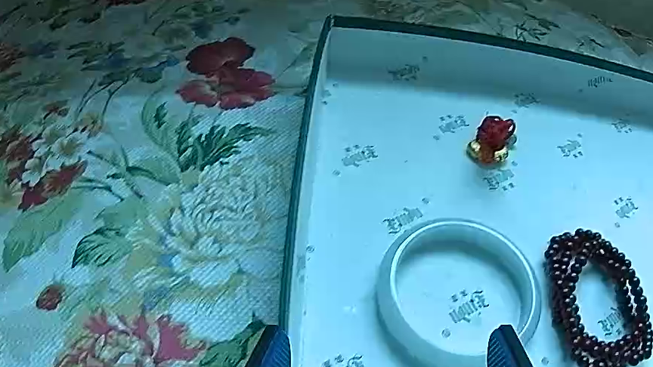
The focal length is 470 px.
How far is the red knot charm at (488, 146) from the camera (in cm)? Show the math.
Real size ≈ 2.7 cm
Edges: (480, 164), (503, 118)
Size in pixels = √((503 - 480)² + (164 - 118)²) = 51 px
Depth = focal length × real size / size in pixels = 470 × 2.7 / 51 = 24.9 cm
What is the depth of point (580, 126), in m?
0.274
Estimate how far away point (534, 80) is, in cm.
27.5
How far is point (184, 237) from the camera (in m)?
0.191
